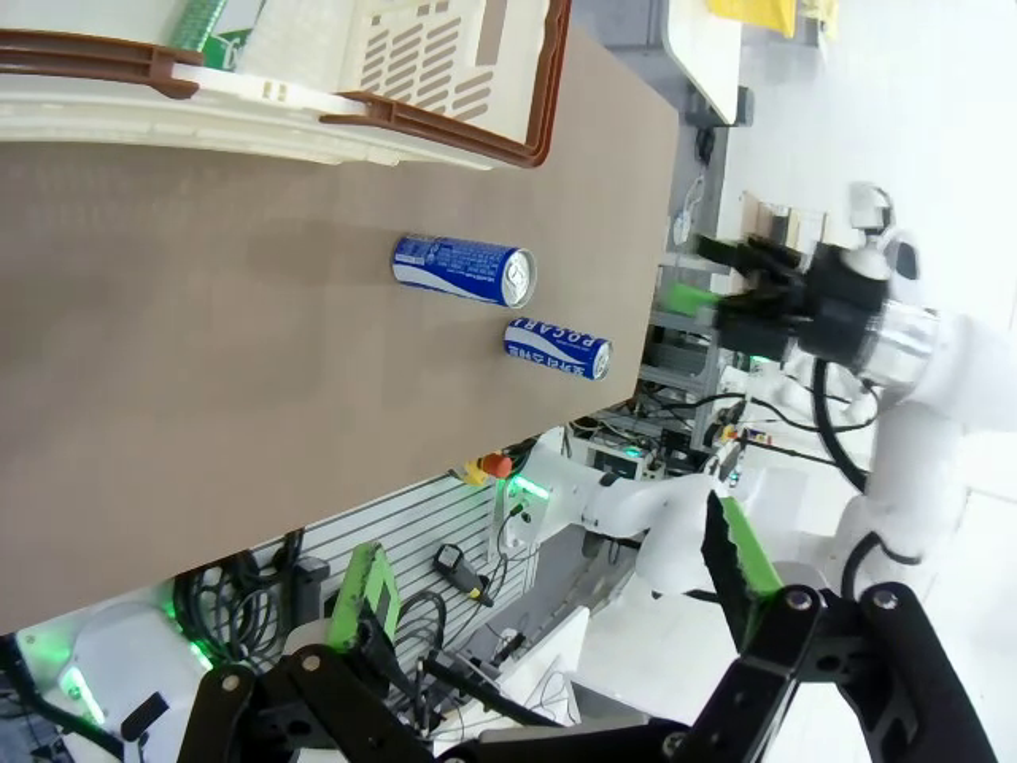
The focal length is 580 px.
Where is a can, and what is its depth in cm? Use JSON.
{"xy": [482, 271], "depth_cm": 47.8}
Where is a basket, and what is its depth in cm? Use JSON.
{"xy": [398, 56], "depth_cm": 38.2}
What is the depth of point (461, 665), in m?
1.081
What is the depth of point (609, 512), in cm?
100.5
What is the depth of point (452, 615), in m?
1.051
